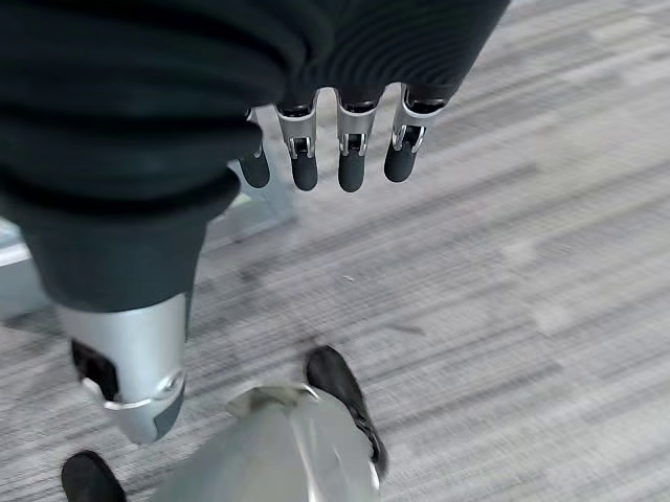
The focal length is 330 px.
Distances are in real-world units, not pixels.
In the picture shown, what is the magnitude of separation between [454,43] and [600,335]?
54.7 cm

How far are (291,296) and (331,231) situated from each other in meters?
0.12

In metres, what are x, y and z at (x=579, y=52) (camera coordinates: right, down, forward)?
(0.426, -0.348, 0.534)

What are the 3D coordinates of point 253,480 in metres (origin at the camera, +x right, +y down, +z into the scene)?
(-0.025, 0.084, 0.128)

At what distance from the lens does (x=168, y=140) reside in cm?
5.2

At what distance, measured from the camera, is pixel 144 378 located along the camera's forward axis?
76 mm

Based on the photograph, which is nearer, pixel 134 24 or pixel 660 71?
pixel 134 24

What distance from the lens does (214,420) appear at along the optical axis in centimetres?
45.9

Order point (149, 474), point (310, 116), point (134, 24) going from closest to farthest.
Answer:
point (134, 24) < point (310, 116) < point (149, 474)

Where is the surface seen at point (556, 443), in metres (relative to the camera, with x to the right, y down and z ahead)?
(0.316, 0.238, 0.437)

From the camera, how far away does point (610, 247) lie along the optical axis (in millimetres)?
474

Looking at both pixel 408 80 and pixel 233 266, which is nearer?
pixel 408 80

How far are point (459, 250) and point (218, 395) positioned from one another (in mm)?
406

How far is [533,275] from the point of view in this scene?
47.4 cm

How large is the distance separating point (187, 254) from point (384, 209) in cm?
46.5

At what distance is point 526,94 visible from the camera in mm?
526

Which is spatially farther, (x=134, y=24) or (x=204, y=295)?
(x=204, y=295)

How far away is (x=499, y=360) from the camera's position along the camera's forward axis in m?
0.46

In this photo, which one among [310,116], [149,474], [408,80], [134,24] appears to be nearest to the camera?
[134,24]

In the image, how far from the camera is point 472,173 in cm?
50.8

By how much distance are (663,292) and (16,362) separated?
0.95 meters

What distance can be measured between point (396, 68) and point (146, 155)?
60 mm

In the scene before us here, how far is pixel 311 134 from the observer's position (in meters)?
0.16
